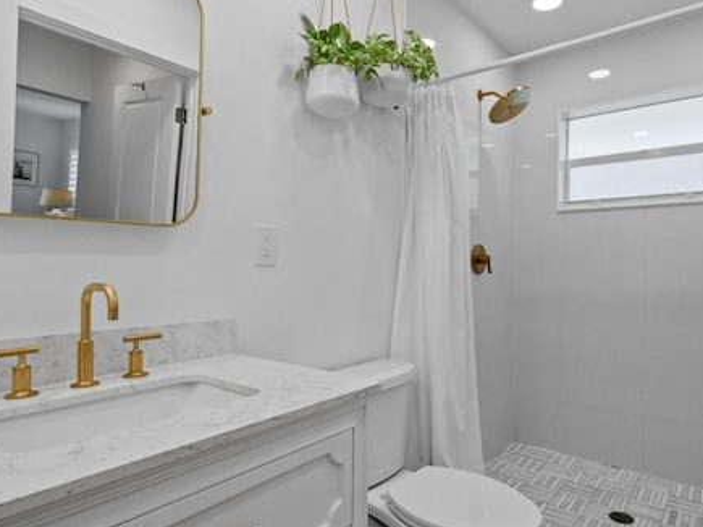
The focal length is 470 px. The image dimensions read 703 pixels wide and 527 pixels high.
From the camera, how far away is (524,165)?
2857mm

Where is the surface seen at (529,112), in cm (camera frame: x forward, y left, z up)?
(286, -111, 93)

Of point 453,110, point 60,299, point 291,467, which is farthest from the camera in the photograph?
point 453,110

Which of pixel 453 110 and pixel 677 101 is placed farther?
pixel 677 101

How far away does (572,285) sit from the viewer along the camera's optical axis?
2.64m

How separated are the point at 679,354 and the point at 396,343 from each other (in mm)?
1551

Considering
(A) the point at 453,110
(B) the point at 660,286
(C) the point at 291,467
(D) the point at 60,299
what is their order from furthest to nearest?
(B) the point at 660,286, (A) the point at 453,110, (D) the point at 60,299, (C) the point at 291,467

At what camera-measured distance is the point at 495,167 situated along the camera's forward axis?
8.88ft

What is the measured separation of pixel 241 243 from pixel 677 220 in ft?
7.16

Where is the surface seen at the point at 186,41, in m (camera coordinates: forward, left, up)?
(1.35, 0.43, 0.59)

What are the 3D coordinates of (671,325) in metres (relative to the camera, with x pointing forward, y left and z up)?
(2.30, -1.67, -0.32)

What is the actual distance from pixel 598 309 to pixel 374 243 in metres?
1.49

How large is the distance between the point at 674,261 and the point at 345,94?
191 cm

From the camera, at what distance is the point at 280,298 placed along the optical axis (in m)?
1.57

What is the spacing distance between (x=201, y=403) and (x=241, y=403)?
30cm

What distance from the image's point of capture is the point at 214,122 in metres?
1.41

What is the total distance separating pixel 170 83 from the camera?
4.34 ft

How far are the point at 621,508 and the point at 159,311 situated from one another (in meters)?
2.15

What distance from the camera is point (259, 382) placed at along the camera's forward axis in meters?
1.06

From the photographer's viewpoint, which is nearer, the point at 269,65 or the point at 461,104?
the point at 269,65

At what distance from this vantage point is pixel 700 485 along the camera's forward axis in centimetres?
216

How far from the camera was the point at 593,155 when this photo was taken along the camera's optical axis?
2.64 meters

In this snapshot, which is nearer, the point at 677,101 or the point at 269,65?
the point at 269,65
